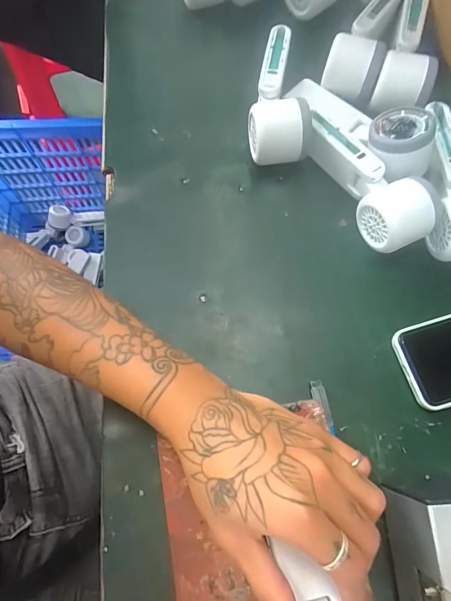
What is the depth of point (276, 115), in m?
0.376
